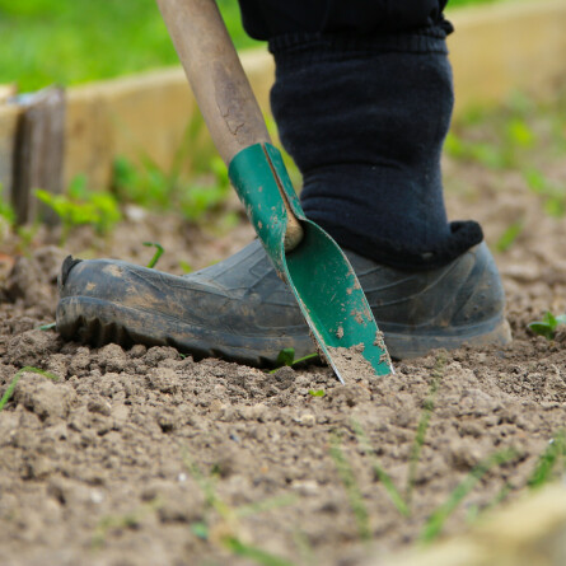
Figure out the length of the muddy rubber boot at (270, 305). A rough figure will do. Don't use digits.
Answer: Twenty-nine centimetres.
What is the maximum extent of the green spade blade at (307, 261)? A rough figure will do. Don't use digits.
Answer: Seventeen centimetres.
Is the green spade blade at (307, 261)'s width under 7 centimetres? (Y/N)
Answer: Y.
Before I do anything, I need to know how wide the ribbed sock at (372, 140) is. A rough figure will do. Don't use digits.
Answer: Eleven centimetres.
Give the true size of the boot sole at (239, 346) along its longest axis. A rough figure will do. Don't use digits.
Answer: Twenty-nine centimetres.
